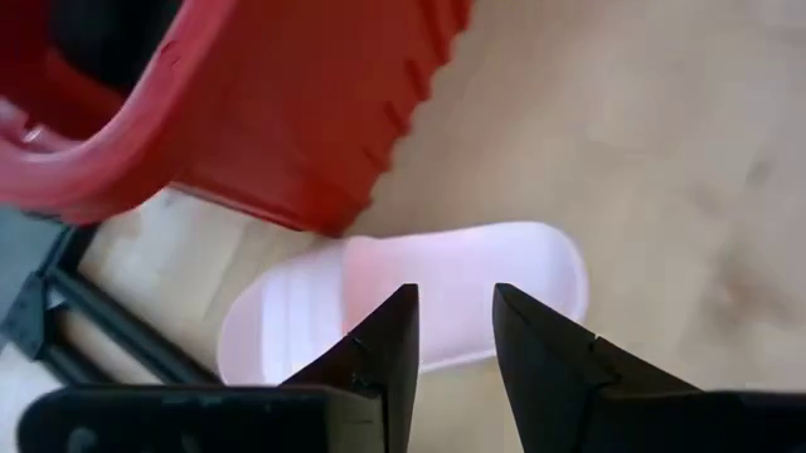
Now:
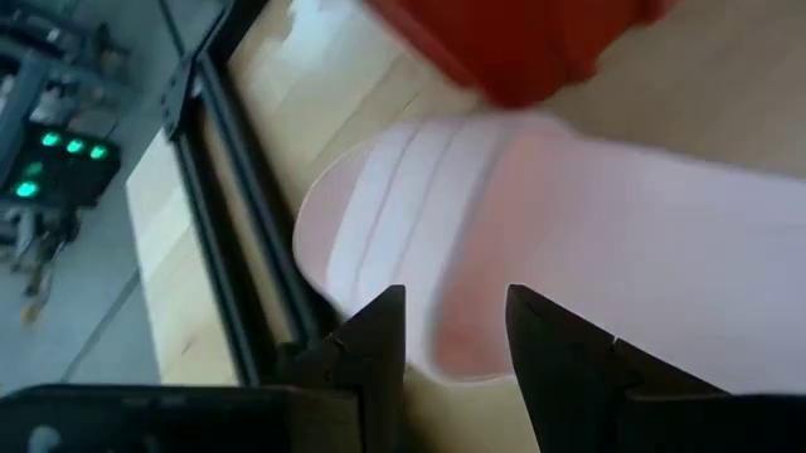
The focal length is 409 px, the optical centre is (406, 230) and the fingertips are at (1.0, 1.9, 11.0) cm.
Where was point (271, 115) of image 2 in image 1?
[148, 294]
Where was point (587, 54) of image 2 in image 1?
[363, 195]
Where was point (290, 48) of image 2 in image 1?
[148, 238]
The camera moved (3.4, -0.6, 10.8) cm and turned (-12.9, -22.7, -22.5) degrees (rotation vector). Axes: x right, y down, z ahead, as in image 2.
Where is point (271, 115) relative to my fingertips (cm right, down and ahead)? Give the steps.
Same point in image 1: (148, 294)
Lens distortion: small
Without the rotation = (148, 294) rotated by (12.9, 22.7, 22.5) degrees = (345, 139)
Disparity in x = 345 − 271 = 74 px
Pixels from centre = 345 − 406 = -61 px
Depth = (focal length × move right − pixels from centre × move ahead) / disparity = (409 × 3.4 − (-61) × 10.8) / 74 = (1390.6 − (-658.8)) / 74 = 2049.4 / 74 = 27.7 cm
Right of the camera = (x − centre x) × depth / focal length = (271 − 406) × 27.7 / 409 = -9.1 cm
Down from the camera = (y − centre y) × depth / focal length = (115 − 230) × 27.7 / 409 = -7.8 cm
Offset = (right, down, depth) − fingertips = (-9.1, -7.8, 27.7) − (1.0, 1.9, 11.0) = (-10.1, -9.7, 16.7) cm
Between the fingers? no
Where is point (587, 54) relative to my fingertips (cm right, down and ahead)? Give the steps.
Same point in image 1: (363, 195)
Lens distortion: small
Without the rotation = (363, 195) rotated by (12.9, 22.7, 22.5) degrees = (565, 115)
Disparity in y = 115 − 54 = 61 px
Pixels from centre = 115 − 230 = -115 px
Depth = (focal length × move down − pixels from centre × move ahead) / disparity = (409 × (-0.6) − (-115) × 10.8) / 61 = (-245.4 − (-1242)) / 61 = 996.6 / 61 = 16.3 cm
Right of the camera = (x − centre x) × depth / focal length = (587 − 406) × 16.3 / 409 = 7.2 cm
Down from the camera = (y − centre y) × depth / focal length = (54 − 230) × 16.3 / 409 = -7.0 cm
Offset = (right, down, depth) − fingertips = (7.2, -7.0, 16.3) − (1.0, 1.9, 11.0) = (6.2, -8.9, 5.3) cm
Between the fingers? no
